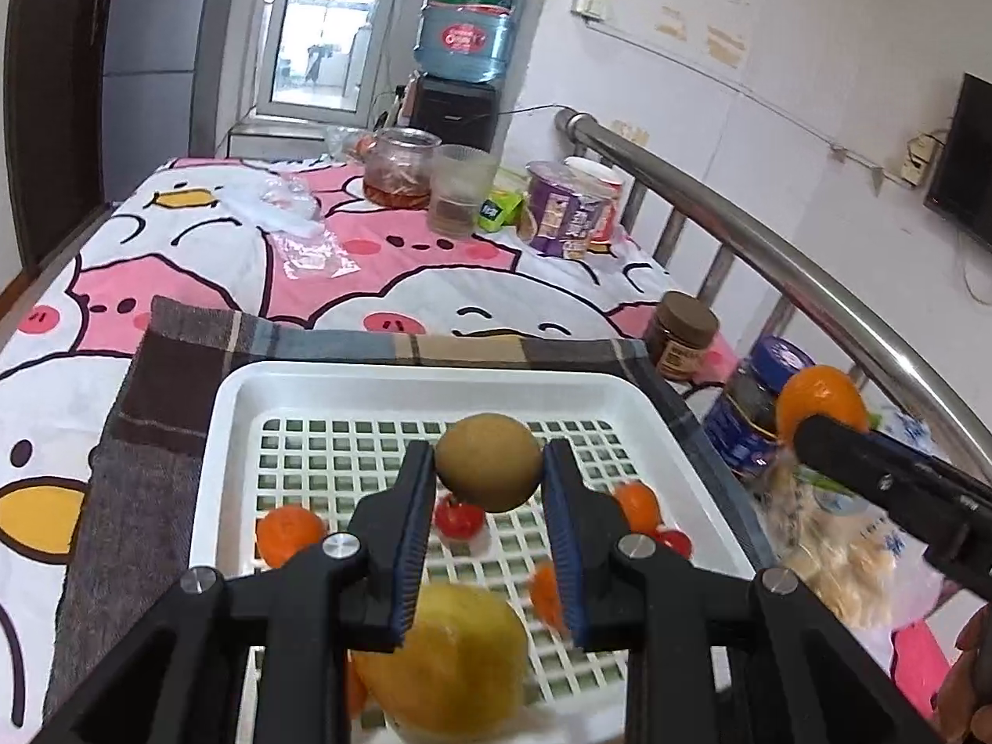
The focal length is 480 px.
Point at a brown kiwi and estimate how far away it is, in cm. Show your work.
Position in the image: (486, 456)
Opposite edges: (454, 424), (527, 498)
Size in the image = √((527 - 454)² + (498 - 424)²) = 104 px
Physical size ≈ 2.6 cm
Depth = focal length · physical size / size in the image = 480 · 2.6 / 104 = 12.0 cm
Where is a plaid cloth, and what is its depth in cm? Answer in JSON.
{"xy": [134, 528], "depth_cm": 20.5}
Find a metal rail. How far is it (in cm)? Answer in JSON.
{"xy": [882, 358], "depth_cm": 39.0}
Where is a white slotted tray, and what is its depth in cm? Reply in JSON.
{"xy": [317, 435], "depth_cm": 29.5}
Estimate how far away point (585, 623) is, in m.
0.064
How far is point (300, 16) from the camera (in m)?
2.289
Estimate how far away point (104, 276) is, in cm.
38.0
